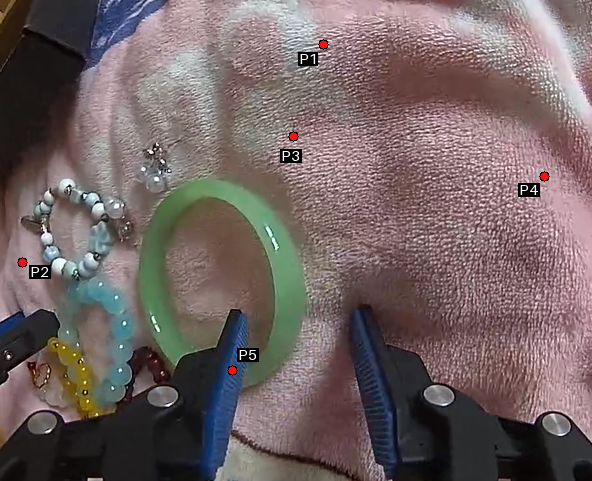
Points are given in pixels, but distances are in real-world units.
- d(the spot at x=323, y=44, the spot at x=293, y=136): 30 mm.
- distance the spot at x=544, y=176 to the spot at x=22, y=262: 262 mm.
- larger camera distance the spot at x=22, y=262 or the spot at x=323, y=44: The spot at x=22, y=262.
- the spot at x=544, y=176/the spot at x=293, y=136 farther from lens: The spot at x=293, y=136.
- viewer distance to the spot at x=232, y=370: 97 mm.
